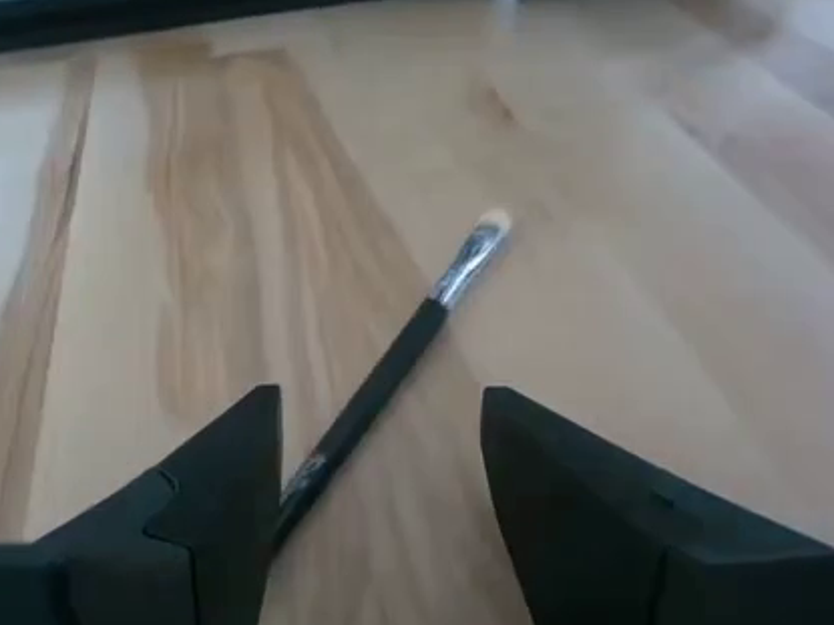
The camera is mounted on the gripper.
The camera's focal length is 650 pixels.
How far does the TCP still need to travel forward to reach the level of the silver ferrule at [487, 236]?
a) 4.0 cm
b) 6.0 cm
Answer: b
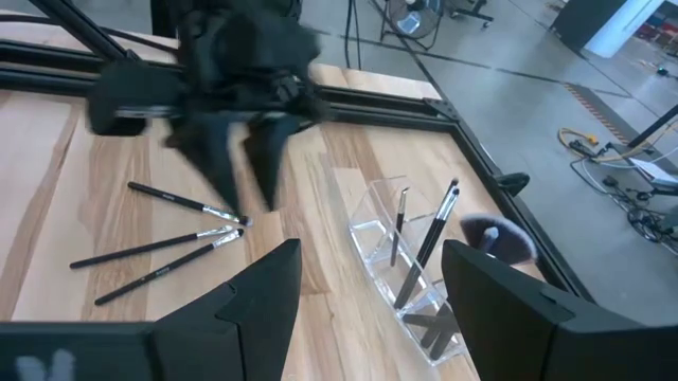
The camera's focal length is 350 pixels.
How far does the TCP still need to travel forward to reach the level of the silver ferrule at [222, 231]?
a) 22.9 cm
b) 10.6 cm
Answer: a
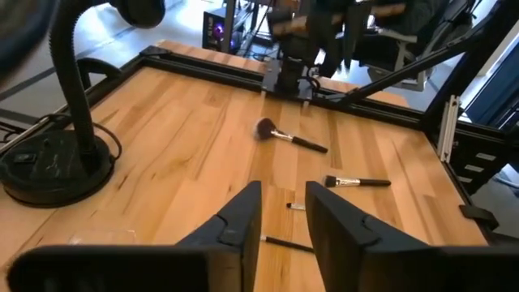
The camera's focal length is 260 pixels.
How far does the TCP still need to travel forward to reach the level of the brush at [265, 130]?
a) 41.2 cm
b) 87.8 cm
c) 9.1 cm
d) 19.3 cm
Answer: a
